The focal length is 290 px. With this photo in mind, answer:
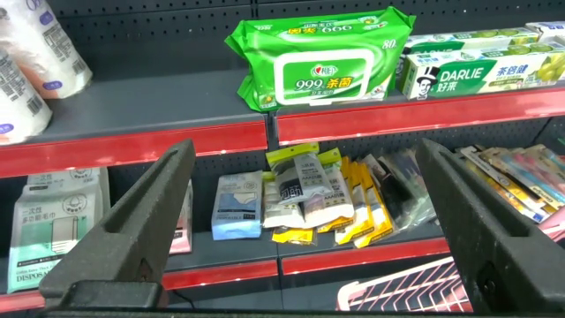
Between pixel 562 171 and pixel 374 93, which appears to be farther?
pixel 562 171

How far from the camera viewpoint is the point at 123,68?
1.635ft

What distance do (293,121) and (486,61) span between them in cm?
27.1

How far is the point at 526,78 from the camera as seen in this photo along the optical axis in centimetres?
40.4

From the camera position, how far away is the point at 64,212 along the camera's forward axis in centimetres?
68.3

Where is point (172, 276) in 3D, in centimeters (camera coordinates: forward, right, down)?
(70.0, -26.8, 29.0)

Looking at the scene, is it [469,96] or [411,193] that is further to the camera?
[411,193]

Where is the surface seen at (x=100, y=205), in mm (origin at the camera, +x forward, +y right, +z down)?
(711, -453, 116)

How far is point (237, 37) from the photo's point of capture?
339 millimetres

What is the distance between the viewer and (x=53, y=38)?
1.301 ft

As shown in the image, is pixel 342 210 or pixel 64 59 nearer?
pixel 64 59

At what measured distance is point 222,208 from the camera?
0.759m

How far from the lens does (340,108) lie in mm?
400

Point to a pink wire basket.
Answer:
(406, 296)

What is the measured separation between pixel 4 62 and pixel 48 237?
0.490 metres

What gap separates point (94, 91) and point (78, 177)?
0.385m

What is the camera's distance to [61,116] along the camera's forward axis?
40.4 cm

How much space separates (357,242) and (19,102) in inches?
29.63
